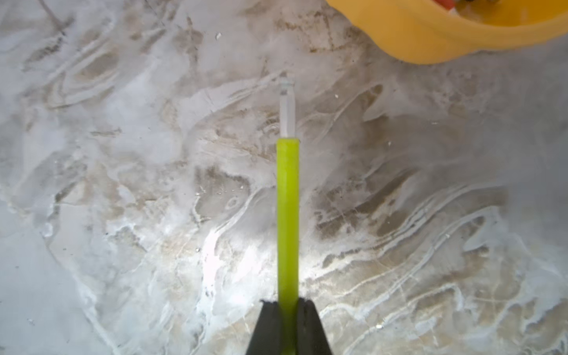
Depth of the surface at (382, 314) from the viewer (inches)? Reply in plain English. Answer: In camera coordinates, the surface at (382, 314) has a depth of 6.4 inches.
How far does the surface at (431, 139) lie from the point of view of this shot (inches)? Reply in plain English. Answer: Along the camera's viewing axis, the surface at (431, 139) is 6.0 inches out.
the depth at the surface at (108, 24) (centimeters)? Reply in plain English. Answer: Measured from the camera, the surface at (108, 24) is 15.4 centimeters away.
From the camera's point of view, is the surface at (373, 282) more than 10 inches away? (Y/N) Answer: N.
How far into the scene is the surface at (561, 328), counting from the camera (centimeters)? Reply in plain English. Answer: Measured from the camera, the surface at (561, 328) is 15.9 centimeters away.
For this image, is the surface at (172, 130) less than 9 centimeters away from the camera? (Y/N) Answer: N.
